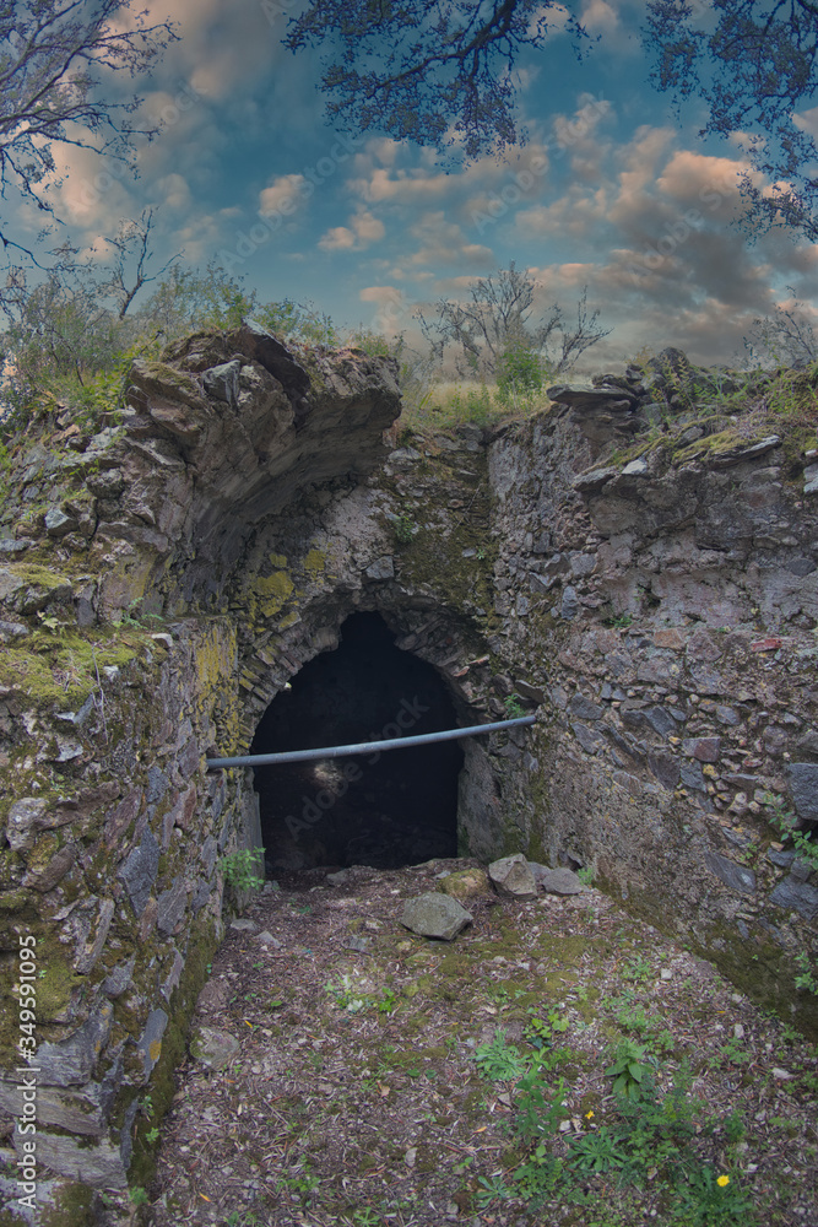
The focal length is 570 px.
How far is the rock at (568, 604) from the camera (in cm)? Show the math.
Edges: (571, 585), (568, 619)
Actual span: about 29.3 cm
Span in the image = sqrt((571 - 568)^2 + (619 - 585)^2) = 34 px
Distance from the camera = focal length * actual span / span in the image = 570 * 29.3 / 34 = 491.2 cm
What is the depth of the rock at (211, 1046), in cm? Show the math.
Edges: (192, 1039), (238, 1053)
Actual span: about 26.3 cm
Span in the image = sqrt((238 - 192)^2 + (1053 - 1039)^2) = 48 px
Distance from the camera = focal length * actual span / span in the image = 570 * 26.3 / 48 = 312.3 cm
